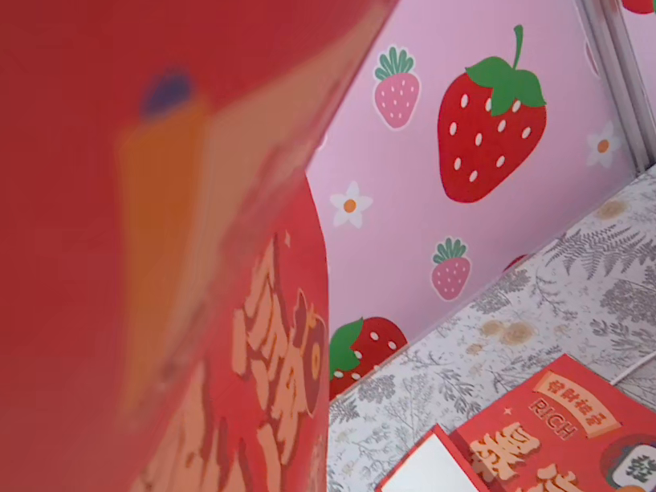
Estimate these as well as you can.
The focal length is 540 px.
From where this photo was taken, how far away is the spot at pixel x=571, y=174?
897 mm
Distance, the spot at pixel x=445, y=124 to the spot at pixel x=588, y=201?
276 mm
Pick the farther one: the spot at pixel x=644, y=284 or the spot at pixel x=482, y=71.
the spot at pixel x=482, y=71
